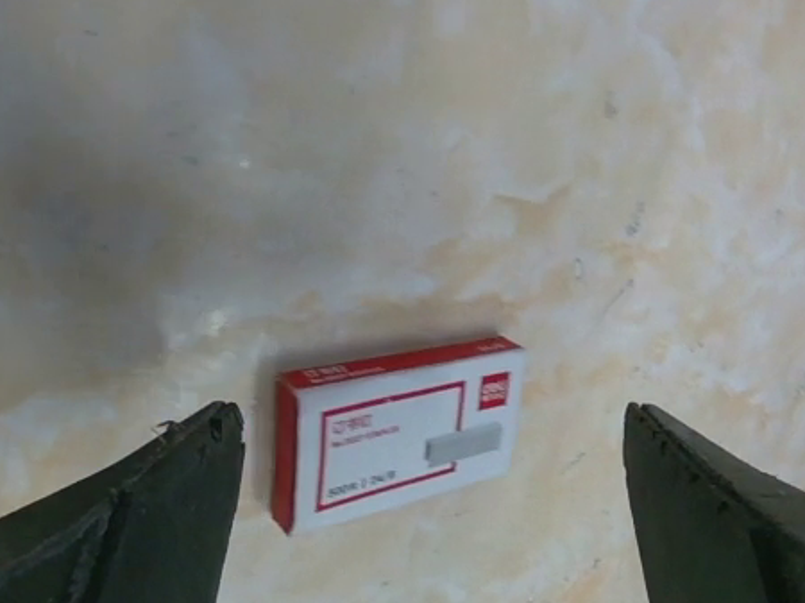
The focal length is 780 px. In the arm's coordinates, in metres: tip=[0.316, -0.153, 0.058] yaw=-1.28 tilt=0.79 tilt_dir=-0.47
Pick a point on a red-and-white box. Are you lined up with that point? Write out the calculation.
Red-and-white box: at (394, 423)
Going straight down, the gripper lands at: (328, 358)
Error right in the image: about 0.013 m
Error up in the image: about -0.019 m
Image right, in the arm's axes = (cos(yaw), sin(yaw)) = (cos(-1.28), sin(-1.28)) = (0.287, -0.958)
Image up, in the arm's axes = (-sin(yaw), cos(yaw)) = (0.958, 0.287)
Move = error right * image right + error up * image up = 0.013 * (0.287, -0.958) + (-0.019) * (0.958, 0.287) = (-0.014, -0.018) m
Goal = tip + move = (0.316, -0.153) + (-0.014, -0.018) = (0.302, -0.171) m
Length of the move = sqrt((-0.014)^2 + (-0.018)^2) = 0.023 m
Lined up (within 0.02 m)? 0.023 >= 0.02, so no
